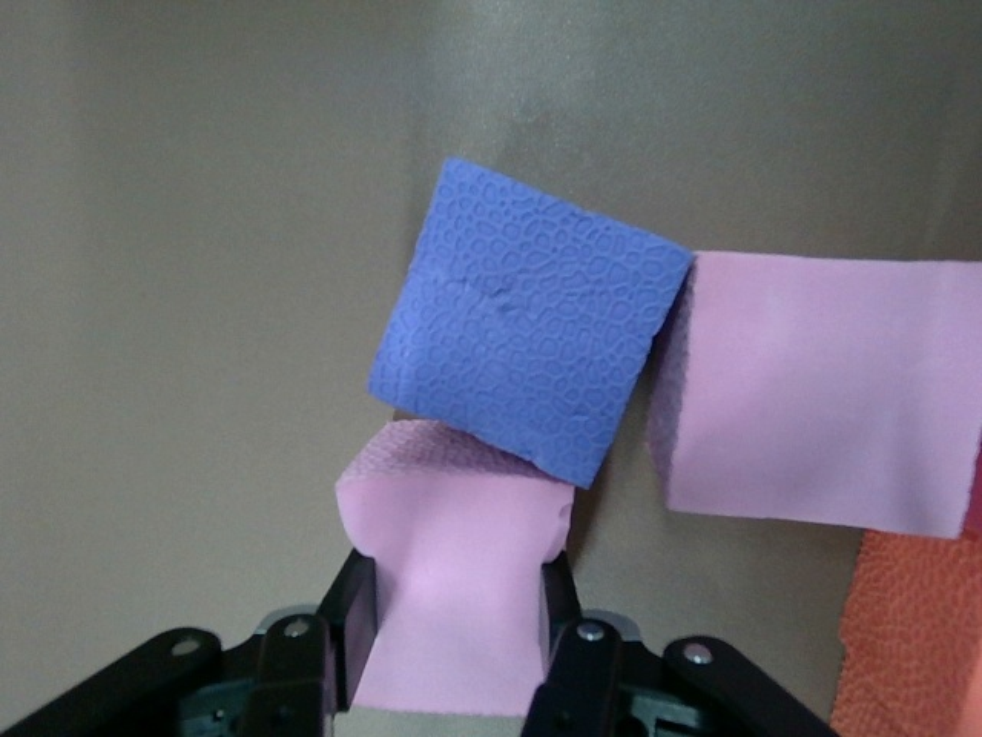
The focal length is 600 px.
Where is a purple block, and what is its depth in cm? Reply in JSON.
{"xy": [530, 338], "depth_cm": 13.6}
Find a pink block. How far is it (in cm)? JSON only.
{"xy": [456, 591], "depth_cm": 14.4}
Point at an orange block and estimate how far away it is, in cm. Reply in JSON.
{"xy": [913, 630], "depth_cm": 15.5}
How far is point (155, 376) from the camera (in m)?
0.22
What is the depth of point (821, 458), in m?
0.13
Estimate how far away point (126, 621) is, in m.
0.24
